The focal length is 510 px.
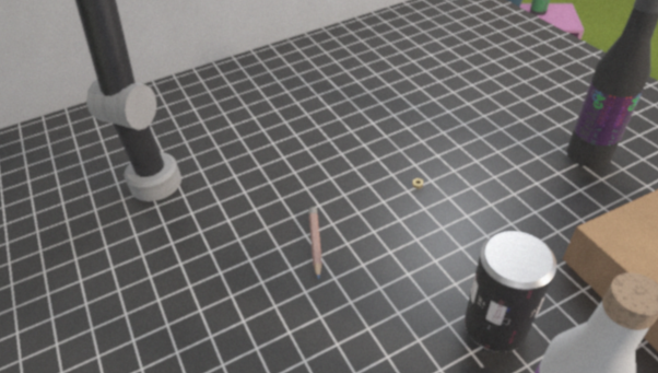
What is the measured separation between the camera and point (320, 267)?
610mm

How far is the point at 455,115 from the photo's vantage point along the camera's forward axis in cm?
81.9

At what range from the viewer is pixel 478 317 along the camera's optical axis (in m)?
0.503

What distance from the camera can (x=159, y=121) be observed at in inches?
33.69

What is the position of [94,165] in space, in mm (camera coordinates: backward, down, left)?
(-784, -31, 359)

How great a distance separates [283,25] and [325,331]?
2.172 ft

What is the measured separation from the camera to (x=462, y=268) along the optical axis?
1.983 ft

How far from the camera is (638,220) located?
0.566 meters

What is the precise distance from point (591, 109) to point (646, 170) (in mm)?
128

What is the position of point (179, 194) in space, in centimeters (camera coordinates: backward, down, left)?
(-72.7, 1.1, 21.3)

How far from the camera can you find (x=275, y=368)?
526 mm

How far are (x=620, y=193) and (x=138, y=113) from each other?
626mm

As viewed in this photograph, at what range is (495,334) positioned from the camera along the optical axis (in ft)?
1.638

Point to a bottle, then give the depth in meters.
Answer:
[617, 84], 0.627 meters
